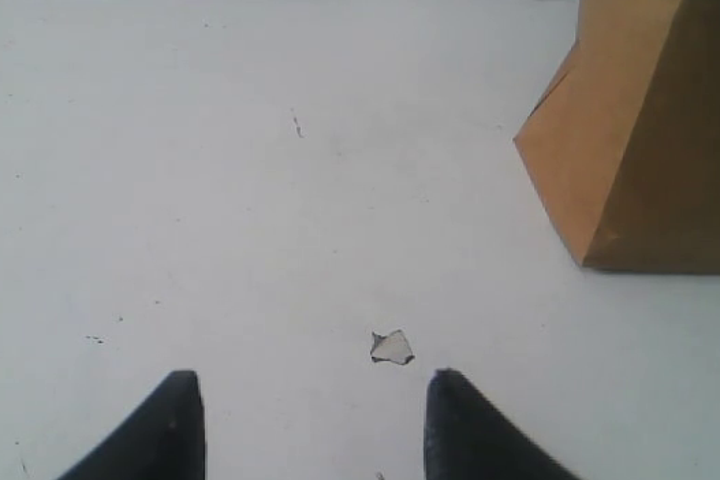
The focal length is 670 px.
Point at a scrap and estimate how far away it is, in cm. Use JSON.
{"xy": [391, 345], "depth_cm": 34.3}
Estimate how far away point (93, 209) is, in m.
0.423
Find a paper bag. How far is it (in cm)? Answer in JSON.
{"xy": [645, 121], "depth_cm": 34.4}
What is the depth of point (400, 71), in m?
0.584
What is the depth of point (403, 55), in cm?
60.9
